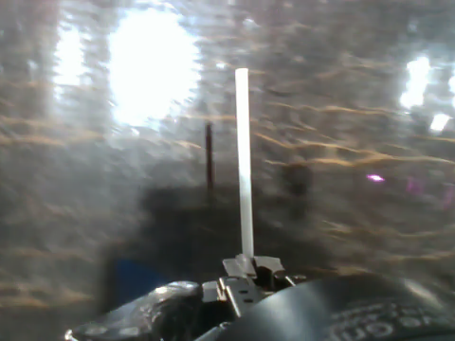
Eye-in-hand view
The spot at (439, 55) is 0.0 centimetres above the work surface.
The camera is 37.2 centimetres above the work surface.
